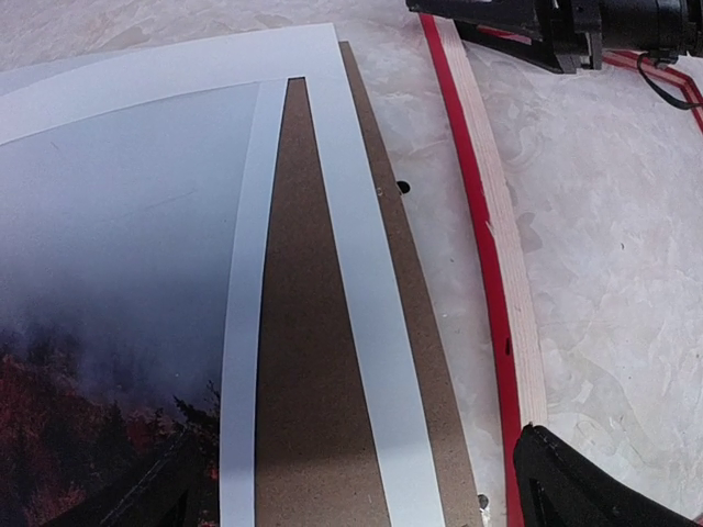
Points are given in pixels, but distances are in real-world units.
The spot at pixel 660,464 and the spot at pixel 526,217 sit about 19 cm from each other.
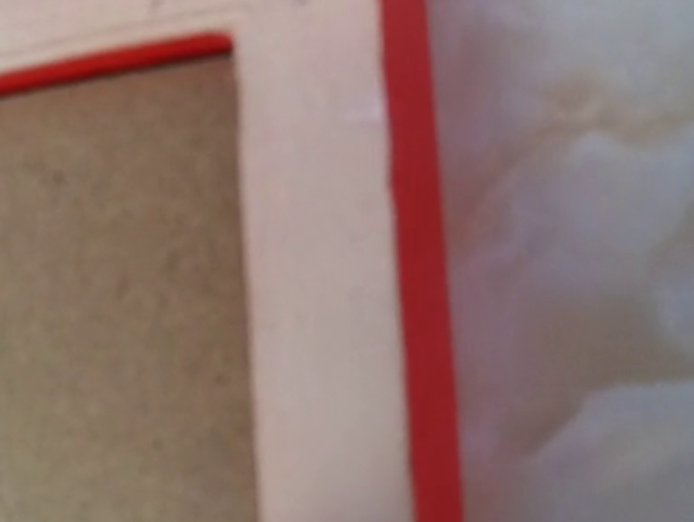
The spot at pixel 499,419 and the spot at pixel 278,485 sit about 3 cm from each other.
